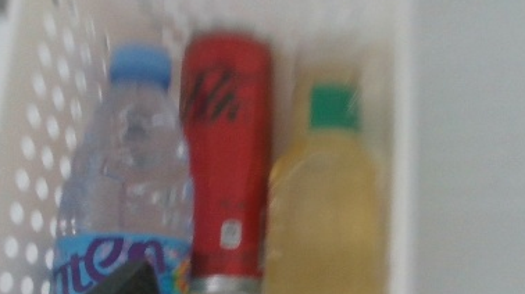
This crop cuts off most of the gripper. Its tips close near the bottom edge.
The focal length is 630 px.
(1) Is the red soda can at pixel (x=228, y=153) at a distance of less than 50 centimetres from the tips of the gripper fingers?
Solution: Yes
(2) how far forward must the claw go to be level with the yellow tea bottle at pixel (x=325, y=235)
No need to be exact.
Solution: 0.15 metres
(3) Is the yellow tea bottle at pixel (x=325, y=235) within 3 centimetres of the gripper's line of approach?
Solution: No
